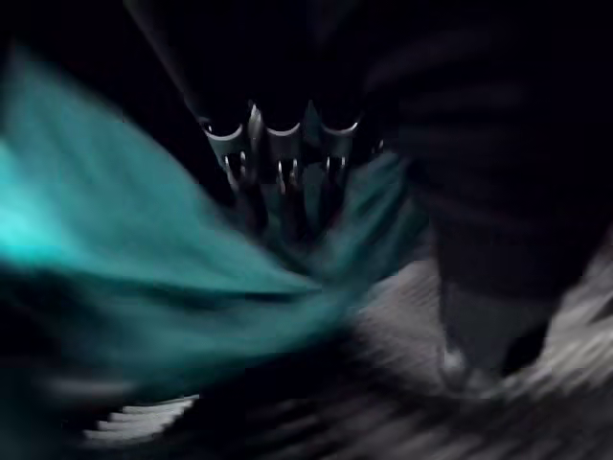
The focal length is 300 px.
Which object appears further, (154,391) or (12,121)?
(154,391)

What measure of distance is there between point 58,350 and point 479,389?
0.472 ft

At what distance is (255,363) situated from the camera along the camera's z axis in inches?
4.48

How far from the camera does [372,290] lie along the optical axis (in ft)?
0.38

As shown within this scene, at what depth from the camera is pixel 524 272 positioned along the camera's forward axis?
2.81 inches

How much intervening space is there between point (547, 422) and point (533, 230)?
138 millimetres

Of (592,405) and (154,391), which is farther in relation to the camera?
(592,405)

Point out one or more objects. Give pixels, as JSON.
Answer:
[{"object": "teal cloth", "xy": [114, 240]}]

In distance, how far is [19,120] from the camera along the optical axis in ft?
0.25

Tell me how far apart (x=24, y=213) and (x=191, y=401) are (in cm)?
8.8

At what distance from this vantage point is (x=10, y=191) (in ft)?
0.26

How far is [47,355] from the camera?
0.292 feet

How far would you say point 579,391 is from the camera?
0.477ft

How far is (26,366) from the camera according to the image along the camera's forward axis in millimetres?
84

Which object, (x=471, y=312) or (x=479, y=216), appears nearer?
(x=479, y=216)

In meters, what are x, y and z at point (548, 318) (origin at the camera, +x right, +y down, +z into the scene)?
(0.064, 0.019, 0.082)

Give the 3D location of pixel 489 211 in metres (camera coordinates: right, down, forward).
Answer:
(0.036, -0.008, 0.061)

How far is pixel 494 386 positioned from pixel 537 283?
0.06 meters
